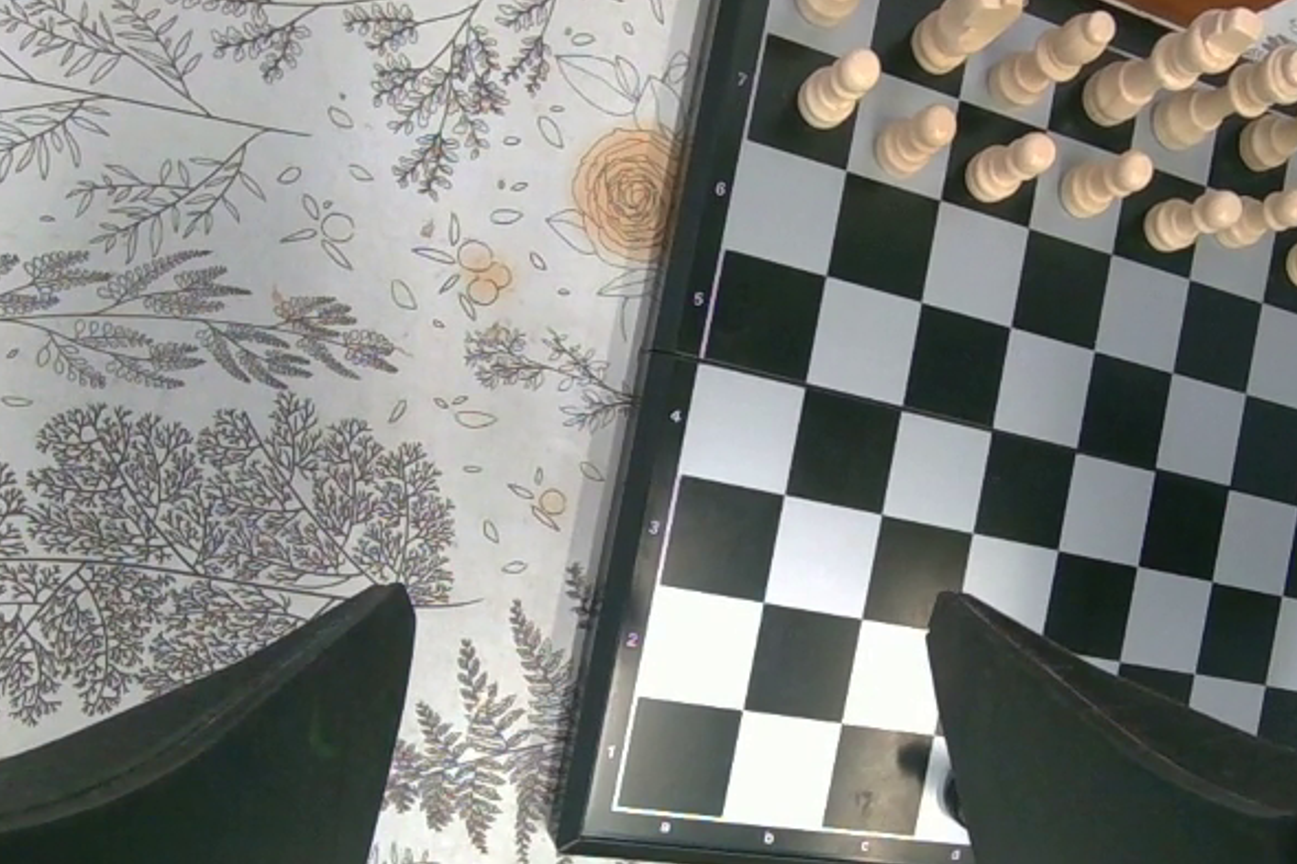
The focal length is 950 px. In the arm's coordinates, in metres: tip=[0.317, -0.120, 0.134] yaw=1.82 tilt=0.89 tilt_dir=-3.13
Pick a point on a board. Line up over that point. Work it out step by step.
Board: at (1043, 416)
Where the gripper would land: (554, 550)
Offset right in the image ≈ 0.150 m
Offset up in the image ≈ 0.041 m
Image right, in the arm's axes = (cos(yaw), sin(yaw)) = (cos(1.82), sin(1.82)) = (-0.247, 0.969)
Image up, in the arm's axes = (-sin(yaw), cos(yaw)) = (-0.969, -0.247)
Move = offset right × image right + offset up × image up = 0.150 × (-0.247, 0.969) + 0.041 × (-0.969, -0.247) = (-0.077, 0.135) m
New position = tip + move = (0.317, -0.120) + (-0.077, 0.135) = (0.240, 0.015) m
Distance to move = √((-0.077)² + 0.135²) = 0.155 m
Lined up already (within 0.02 m)? 0.155 ≥ 0.02, so no
